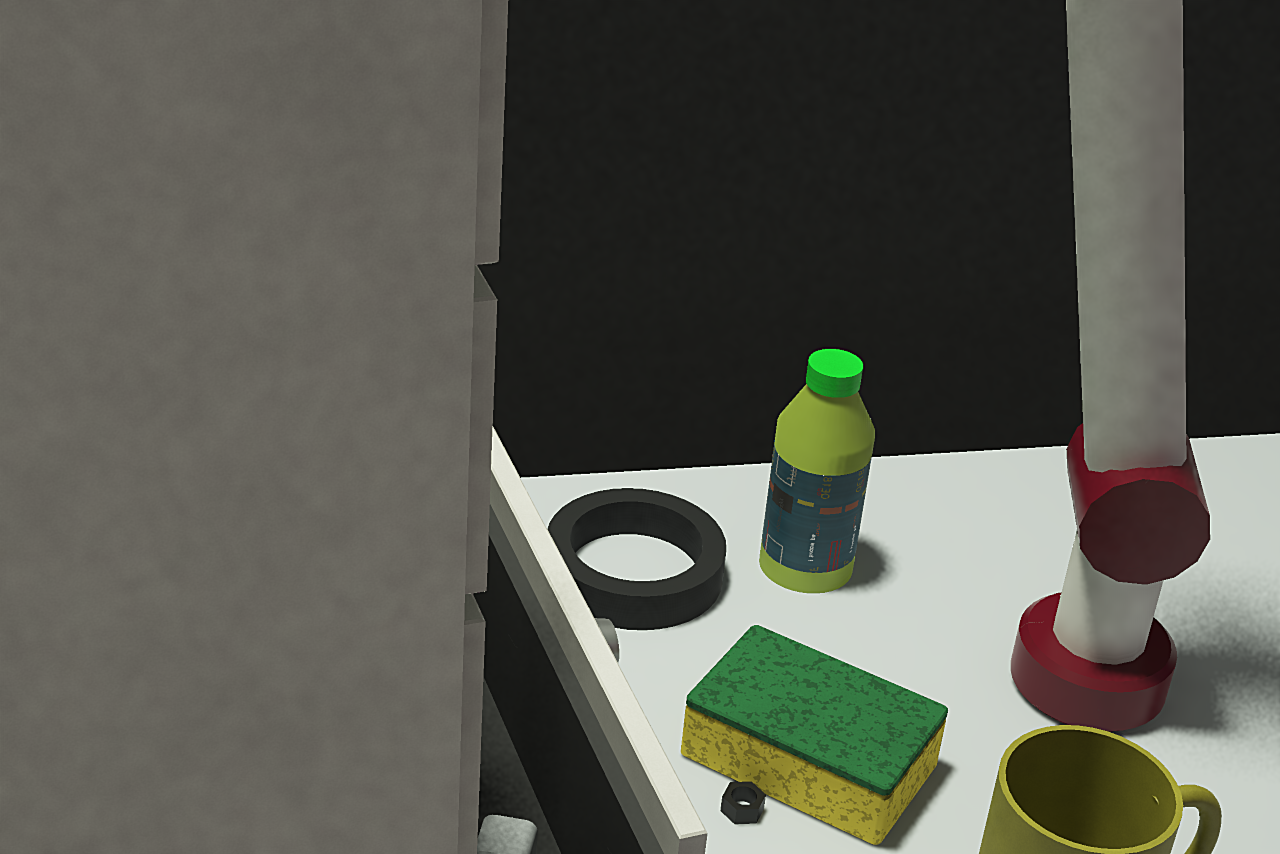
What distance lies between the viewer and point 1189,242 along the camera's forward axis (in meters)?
1.410

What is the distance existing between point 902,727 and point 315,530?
438mm

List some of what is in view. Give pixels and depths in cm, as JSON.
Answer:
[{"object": "sponge", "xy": [814, 732], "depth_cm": 95.3}]

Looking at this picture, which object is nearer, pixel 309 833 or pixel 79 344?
pixel 79 344

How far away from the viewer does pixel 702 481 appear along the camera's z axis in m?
1.199

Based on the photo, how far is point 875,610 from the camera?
1.103 m

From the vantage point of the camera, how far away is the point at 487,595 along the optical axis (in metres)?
0.981

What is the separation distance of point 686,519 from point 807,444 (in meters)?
0.101

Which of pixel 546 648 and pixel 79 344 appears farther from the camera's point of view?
pixel 546 648

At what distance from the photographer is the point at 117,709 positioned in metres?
0.619

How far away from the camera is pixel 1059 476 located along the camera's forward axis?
123.2 cm

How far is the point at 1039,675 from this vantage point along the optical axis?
102.6cm

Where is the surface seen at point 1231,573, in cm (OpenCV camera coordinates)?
(35.5, 8.8, 115.8)

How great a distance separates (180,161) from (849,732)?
535 millimetres

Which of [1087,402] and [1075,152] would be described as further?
[1087,402]

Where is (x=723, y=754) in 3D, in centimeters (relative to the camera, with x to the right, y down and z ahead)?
(4.2, 16.5, 97.1)

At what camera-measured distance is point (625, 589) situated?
3.488 ft

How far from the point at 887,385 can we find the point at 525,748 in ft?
1.854
